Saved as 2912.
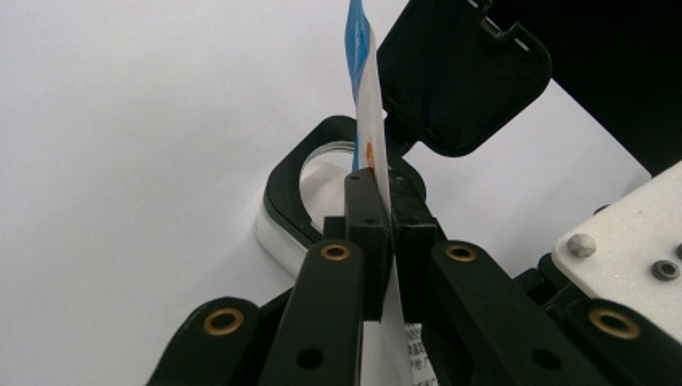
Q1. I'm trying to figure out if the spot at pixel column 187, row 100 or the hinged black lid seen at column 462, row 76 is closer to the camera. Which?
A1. The hinged black lid seen at column 462, row 76

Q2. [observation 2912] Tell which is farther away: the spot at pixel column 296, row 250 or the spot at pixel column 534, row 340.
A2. The spot at pixel column 296, row 250

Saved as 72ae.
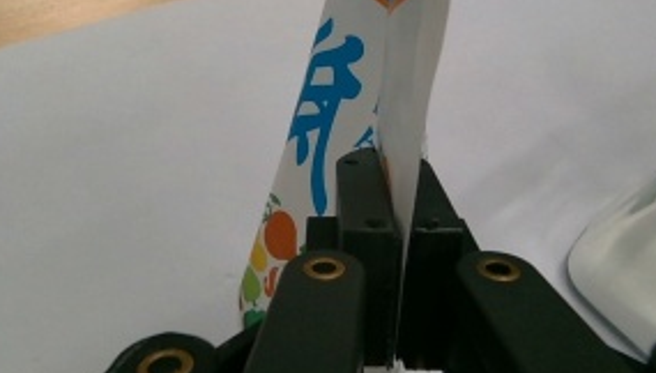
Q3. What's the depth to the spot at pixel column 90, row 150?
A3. Roughly 0.222 metres

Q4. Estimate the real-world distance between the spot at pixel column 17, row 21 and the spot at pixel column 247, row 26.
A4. Roughly 0.128 metres

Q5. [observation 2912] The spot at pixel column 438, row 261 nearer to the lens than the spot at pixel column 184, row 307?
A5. Yes

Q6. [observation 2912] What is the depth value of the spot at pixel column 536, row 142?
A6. Roughly 0.366 metres

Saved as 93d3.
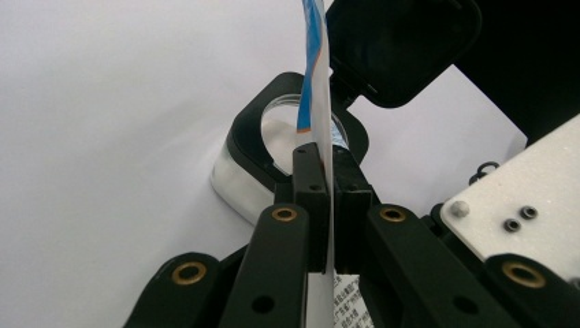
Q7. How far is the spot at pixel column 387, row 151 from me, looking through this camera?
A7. Roughly 0.310 metres

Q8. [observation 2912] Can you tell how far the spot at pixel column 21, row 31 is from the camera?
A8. Roughly 0.242 metres

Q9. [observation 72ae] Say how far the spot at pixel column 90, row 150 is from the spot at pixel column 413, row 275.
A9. Roughly 0.186 metres

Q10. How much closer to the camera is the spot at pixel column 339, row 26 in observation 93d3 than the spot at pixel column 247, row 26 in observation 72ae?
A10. 0.118 metres

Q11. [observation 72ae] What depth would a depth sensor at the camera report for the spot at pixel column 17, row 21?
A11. Roughly 0.278 metres

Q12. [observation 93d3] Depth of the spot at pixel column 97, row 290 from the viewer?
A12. Roughly 0.173 metres

